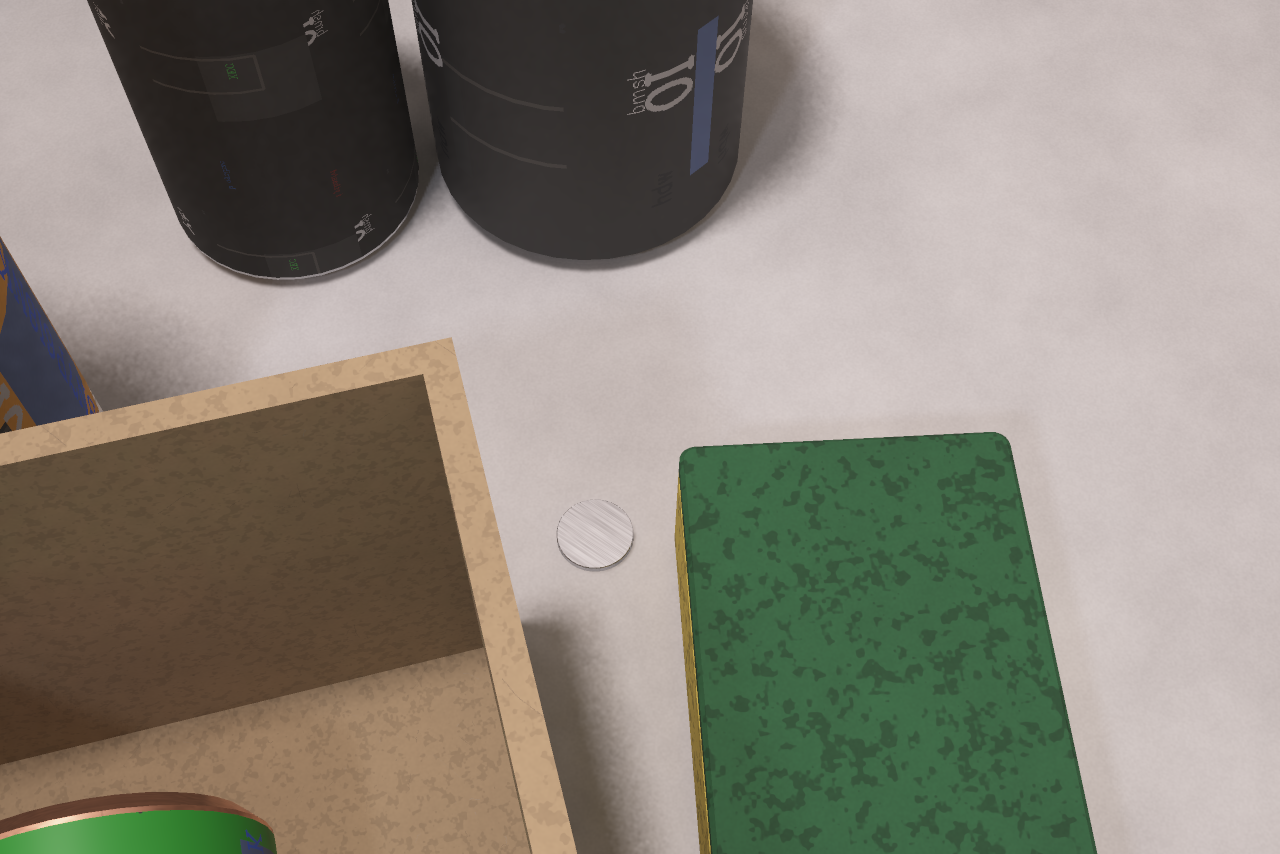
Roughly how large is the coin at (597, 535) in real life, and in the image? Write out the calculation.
True size ≈ 1.8 cm
Edges: (557, 530), (632, 540)
Apparent size = √((632 - 557)² + (540 - 530)²) = 76 px
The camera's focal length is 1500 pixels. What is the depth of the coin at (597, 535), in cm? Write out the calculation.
Distance from the camera = focal length × true size / apparent size = 1500 × 1.8 / 76 = 35.5 cm
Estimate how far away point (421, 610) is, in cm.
31.7
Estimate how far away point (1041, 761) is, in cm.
29.1
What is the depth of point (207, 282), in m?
0.40
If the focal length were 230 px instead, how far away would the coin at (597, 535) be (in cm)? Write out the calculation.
Distance from the camera = focal length × true size / apparent size = 230 × 1.8 / 76 = 5.4 cm
